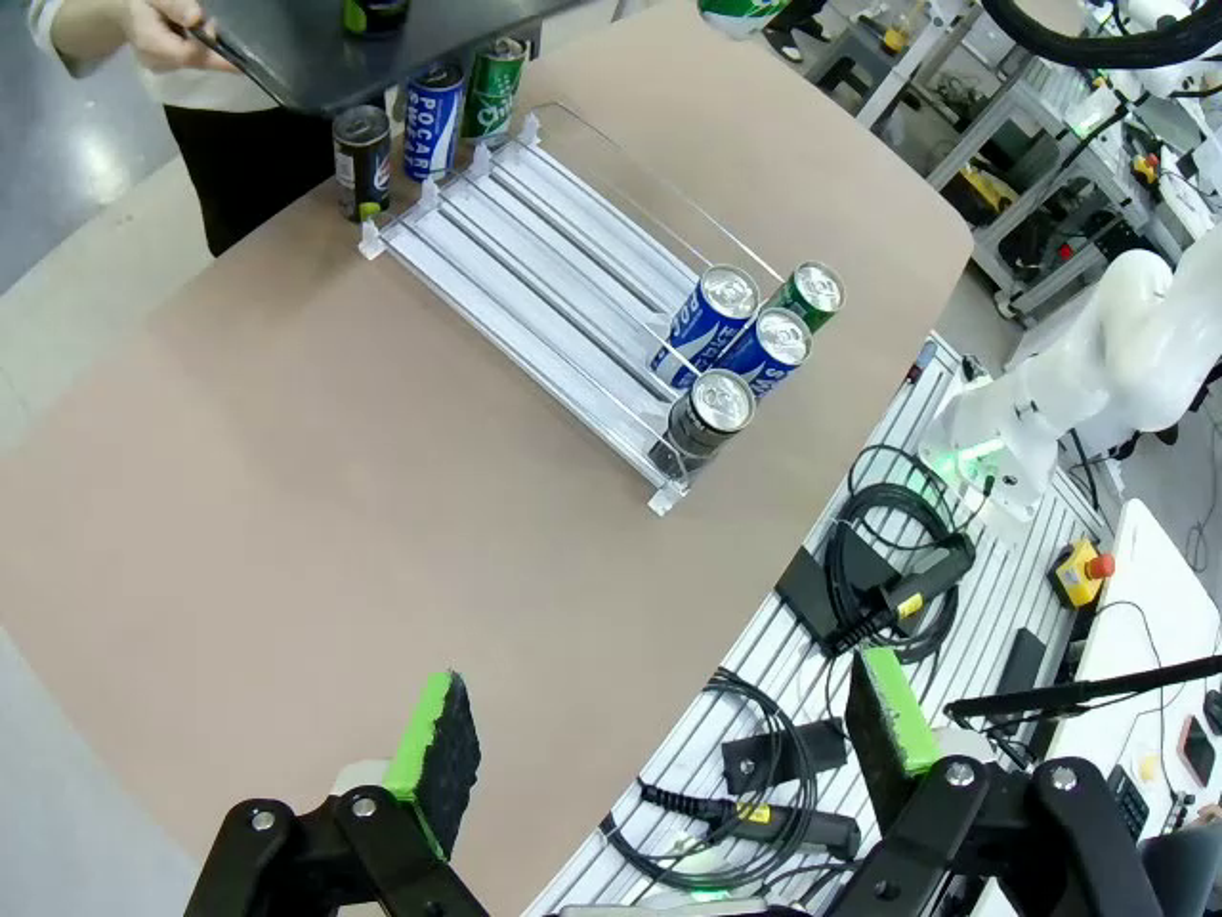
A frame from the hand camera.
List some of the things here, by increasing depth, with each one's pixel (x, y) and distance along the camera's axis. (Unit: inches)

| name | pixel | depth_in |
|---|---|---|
| black soda can | [718, 404] | 20.4 |
| black soda can | [361, 132] | 20.7 |
| blue soda can | [778, 342] | 20.9 |
| blue soda can | [724, 298] | 20.9 |
| blue soda can | [434, 104] | 21.9 |
| green soda can | [814, 291] | 22.0 |
| green soda can | [495, 79] | 23.5 |
| black keyboard | [1133, 809] | 28.5 |

